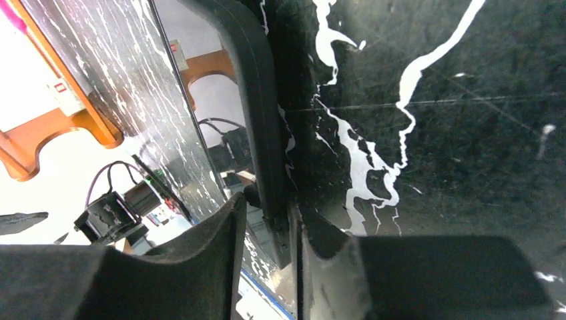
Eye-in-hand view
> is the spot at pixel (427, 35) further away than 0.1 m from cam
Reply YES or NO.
NO
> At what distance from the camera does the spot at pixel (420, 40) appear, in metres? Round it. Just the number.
0.06
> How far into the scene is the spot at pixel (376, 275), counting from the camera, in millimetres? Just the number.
38
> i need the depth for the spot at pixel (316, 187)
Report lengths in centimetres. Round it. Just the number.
13
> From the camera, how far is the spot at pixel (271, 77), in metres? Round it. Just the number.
0.10
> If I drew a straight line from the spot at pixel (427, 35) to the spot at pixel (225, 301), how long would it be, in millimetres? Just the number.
108
